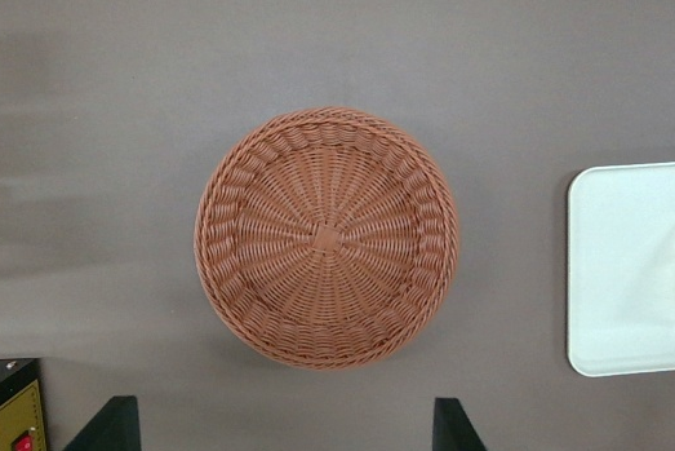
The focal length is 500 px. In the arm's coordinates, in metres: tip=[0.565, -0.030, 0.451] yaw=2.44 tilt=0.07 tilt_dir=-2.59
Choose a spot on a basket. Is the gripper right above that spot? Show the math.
Basket: pixel (327, 239)
Where the gripper would land: (307, 250)
Offset right in the picture ≈ 0.023 m
Offset up in the picture ≈ 0.013 m
Picture right, in the arm's axes = (cos(yaw), sin(yaw)) = (cos(2.44), sin(2.44)) = (-0.764, 0.645)
Picture up, in the arm's axes = (-sin(yaw), cos(yaw)) = (-0.645, -0.764)
Move = offset right × picture right + offset up × picture up = 0.023 × (-0.764, 0.645) + 0.013 × (-0.645, -0.764) = (-0.026, 0.005) m
Goal = tip + move = (0.565, -0.030) + (-0.026, 0.005) = (0.539, -0.025) m
Length of the move = √((-0.026)² + 0.005²) = 0.026 m
Lined up (within 0.02 m)? 0.026 ≥ 0.02, so no
